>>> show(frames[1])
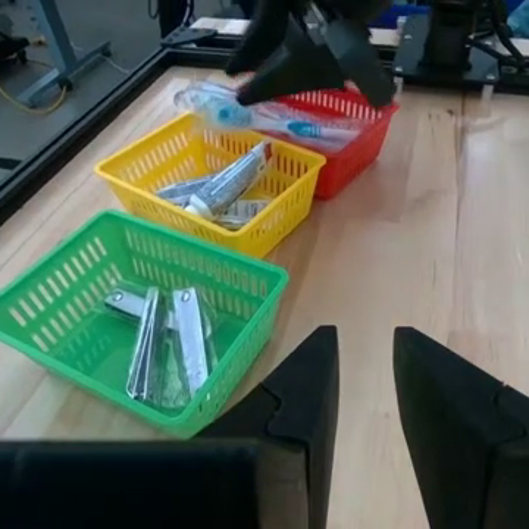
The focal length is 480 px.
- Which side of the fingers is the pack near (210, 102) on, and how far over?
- Just about 102 millimeters to the left.
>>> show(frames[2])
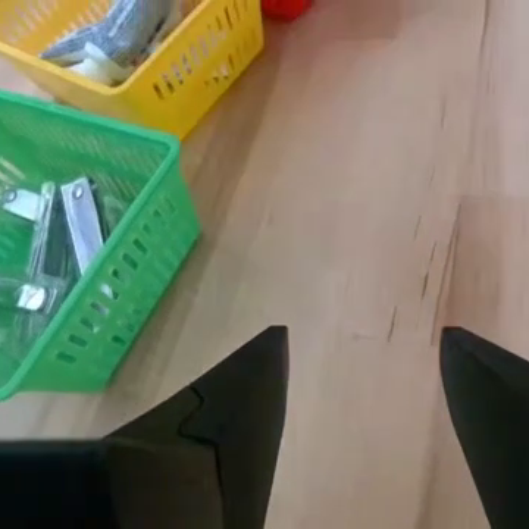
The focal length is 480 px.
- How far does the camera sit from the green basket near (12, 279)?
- Looks like 217 millimeters.
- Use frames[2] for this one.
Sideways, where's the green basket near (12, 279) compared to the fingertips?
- About 154 millimeters to the left.
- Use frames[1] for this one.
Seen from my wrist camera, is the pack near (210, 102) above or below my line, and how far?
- Target offset 51 millimeters up.
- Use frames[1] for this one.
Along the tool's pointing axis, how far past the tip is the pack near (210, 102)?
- 303 millimeters in the pointing direction.
